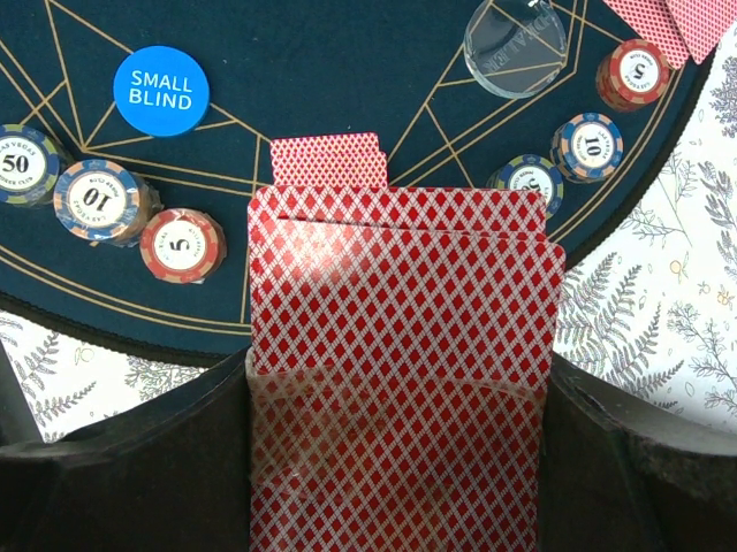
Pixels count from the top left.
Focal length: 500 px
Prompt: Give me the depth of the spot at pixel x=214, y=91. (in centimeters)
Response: ~28.9cm

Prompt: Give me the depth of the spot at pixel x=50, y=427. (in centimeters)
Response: ~28.5cm

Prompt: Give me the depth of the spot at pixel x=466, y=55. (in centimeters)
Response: ~30.0cm

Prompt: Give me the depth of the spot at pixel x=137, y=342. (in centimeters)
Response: ~28.6cm

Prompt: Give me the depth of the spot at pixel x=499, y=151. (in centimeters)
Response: ~30.4cm

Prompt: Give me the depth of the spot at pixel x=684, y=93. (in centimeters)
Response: ~31.6cm

